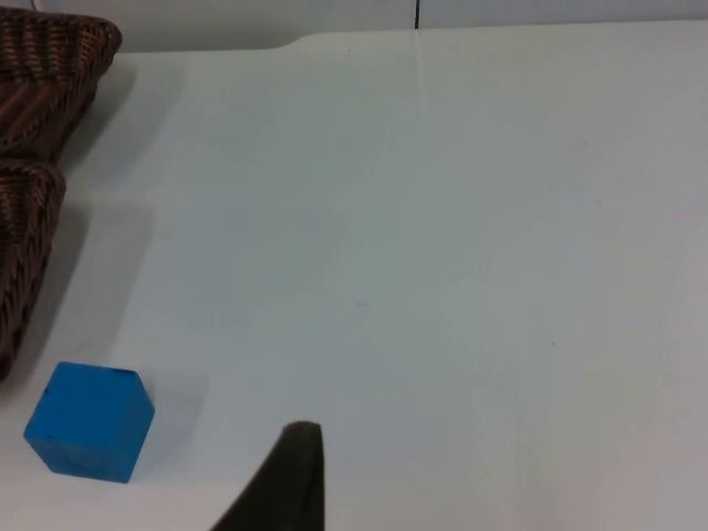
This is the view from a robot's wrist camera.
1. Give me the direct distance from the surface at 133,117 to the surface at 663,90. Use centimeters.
50.1
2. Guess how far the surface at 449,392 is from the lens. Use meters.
0.441
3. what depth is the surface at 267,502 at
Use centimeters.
8.6
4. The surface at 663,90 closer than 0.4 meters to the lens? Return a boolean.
false
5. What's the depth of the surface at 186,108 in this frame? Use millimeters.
643
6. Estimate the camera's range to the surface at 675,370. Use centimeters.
44.8
